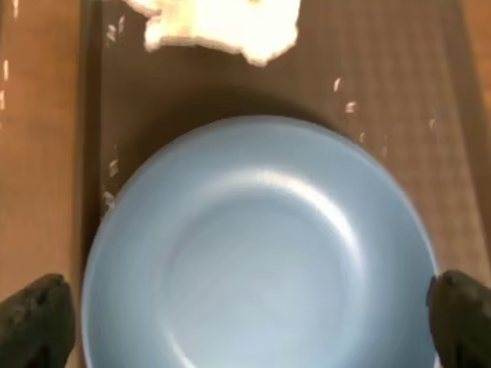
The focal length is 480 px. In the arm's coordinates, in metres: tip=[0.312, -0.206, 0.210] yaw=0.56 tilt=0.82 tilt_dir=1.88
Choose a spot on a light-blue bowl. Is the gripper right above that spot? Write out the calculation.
Light-blue bowl: at (263, 264)
Spot straight below the gripper: (155, 293)
Error right in the image ≈ 0.067 m
Error up in the image ≈ 0.018 m
Image right, in the arm's axes = (cos(yaw), sin(yaw)) = (cos(0.56), sin(0.56)) = (0.847, 0.531)
Image up, in the arm's axes = (-sin(yaw), cos(yaw)) = (-0.531, 0.847)
Move = error right · image right + error up · image up = 0.067 · (0.847, 0.531) + 0.018 · (-0.531, 0.847) = (0.047, 0.051) m
New position = tip + move = (0.312, -0.206) + (0.047, 0.051) = (0.359, -0.155) m
Length of the move = √(0.047² + 0.051²) = 0.069 m
Lined up (within 0.02 m)? 0.069 ≥ 0.02, so no
